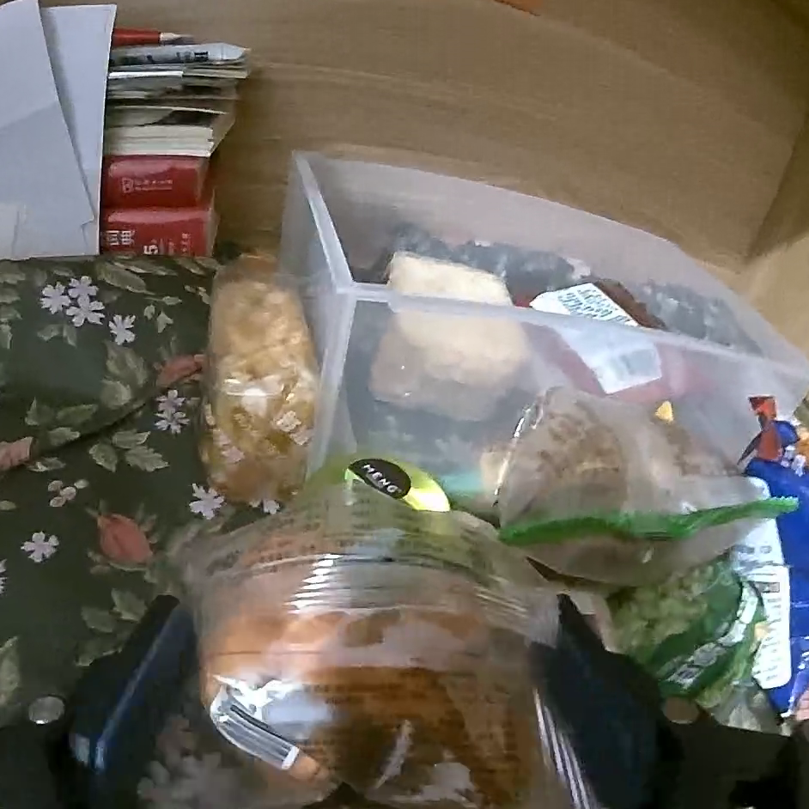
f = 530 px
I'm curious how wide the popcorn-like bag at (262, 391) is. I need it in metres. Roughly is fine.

0.03 m or so.

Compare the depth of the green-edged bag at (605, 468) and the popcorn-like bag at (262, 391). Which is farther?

The popcorn-like bag, it's more distant.

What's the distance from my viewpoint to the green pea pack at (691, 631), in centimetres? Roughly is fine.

Approximately 13 cm.

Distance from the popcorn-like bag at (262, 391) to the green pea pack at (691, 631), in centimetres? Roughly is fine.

Around 14 cm, point to point.

